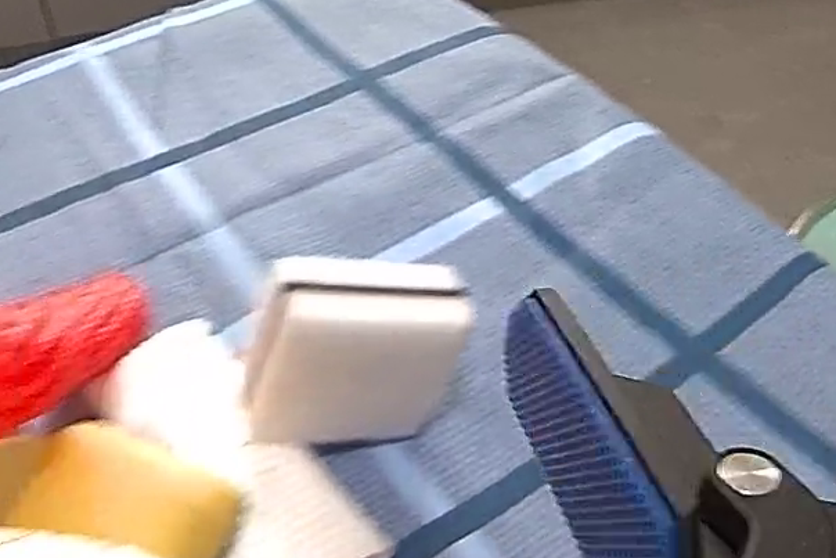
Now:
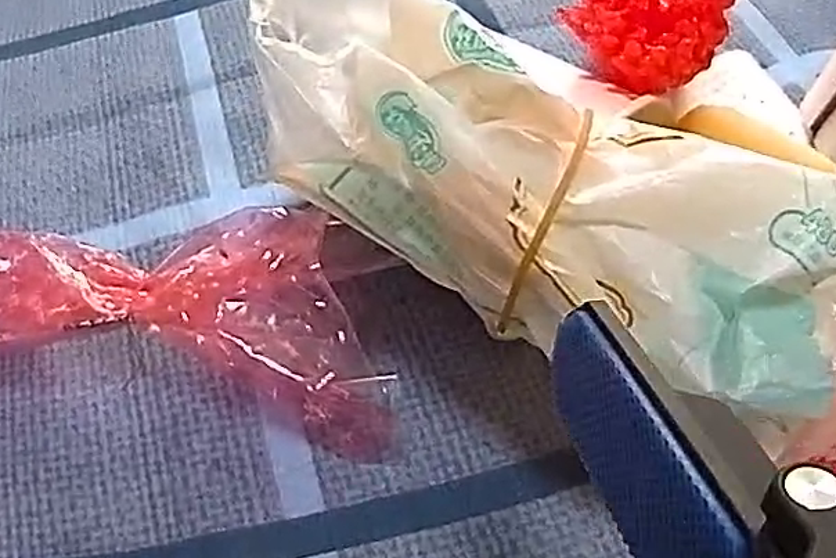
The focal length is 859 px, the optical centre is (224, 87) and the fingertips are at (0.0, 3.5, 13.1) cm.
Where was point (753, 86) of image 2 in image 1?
[183, 366]
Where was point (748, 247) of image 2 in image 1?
out of view
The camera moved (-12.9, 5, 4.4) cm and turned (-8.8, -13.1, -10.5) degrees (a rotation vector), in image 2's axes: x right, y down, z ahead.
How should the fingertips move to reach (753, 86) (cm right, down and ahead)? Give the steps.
Same point in image 1: (183, 366)
Lens distortion: too large to triangulate
Depth by eye ≈ 23.4 cm
Right of the camera ≈ 16.7 cm
Down from the camera ≈ 0.0 cm
Offset = (right, down, depth) - fingertips = (16.7, 0.0, 23.4) - (0.0, 3.5, 13.1) = (16.7, -3.5, 10.3) cm
Between the fingers? no
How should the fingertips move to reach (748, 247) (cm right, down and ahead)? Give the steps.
Same point in image 1: out of view, so can't triangulate
Depth by eye ≈ 12.7 cm
Right of the camera ≈ 9.1 cm
Down from the camera ≈ 2.8 cm
Offset = (right, down, depth) - fingertips = (9.1, 2.8, 12.7) - (0.0, 3.5, 13.1) = (9.1, -0.7, -0.4) cm
Between the fingers? no
